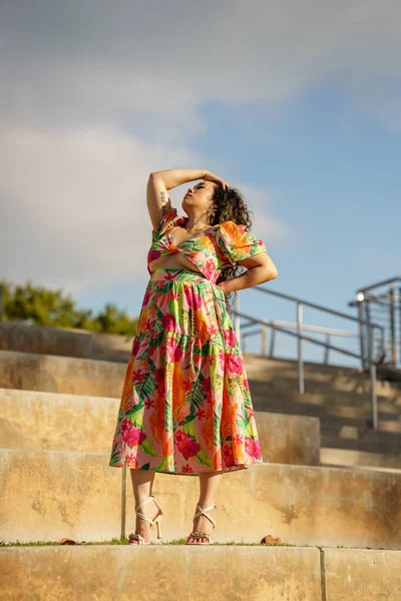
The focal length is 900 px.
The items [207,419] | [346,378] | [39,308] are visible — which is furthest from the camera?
[39,308]

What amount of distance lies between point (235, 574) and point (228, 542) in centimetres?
104

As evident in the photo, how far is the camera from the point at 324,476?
16.2ft

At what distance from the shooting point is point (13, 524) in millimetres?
3902

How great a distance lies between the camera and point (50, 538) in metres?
3.97

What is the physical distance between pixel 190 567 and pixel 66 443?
1652 millimetres

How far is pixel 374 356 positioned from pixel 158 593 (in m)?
7.16

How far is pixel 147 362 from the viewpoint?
3.79 meters

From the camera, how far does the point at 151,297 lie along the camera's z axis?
3.94m

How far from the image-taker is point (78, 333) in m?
7.64

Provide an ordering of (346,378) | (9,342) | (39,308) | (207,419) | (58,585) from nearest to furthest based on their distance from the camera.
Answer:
(58,585) < (207,419) < (9,342) < (346,378) < (39,308)

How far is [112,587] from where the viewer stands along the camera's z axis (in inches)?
125

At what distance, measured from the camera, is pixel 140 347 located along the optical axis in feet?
12.6

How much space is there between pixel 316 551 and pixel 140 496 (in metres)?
0.75

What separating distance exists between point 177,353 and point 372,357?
626 centimetres

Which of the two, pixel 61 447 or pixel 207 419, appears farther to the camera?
pixel 61 447

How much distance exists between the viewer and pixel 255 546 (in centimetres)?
361

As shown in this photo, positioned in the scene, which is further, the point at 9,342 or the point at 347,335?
the point at 347,335

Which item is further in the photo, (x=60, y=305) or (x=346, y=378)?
(x=60, y=305)

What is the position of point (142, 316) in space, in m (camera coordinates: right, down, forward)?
(-0.25, 0.07, 3.94)

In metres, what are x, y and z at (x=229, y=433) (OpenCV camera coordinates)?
(0.12, 0.55, 3.75)

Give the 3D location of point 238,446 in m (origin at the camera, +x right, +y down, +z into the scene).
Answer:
(0.15, 0.60, 3.71)

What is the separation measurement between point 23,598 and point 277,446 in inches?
111
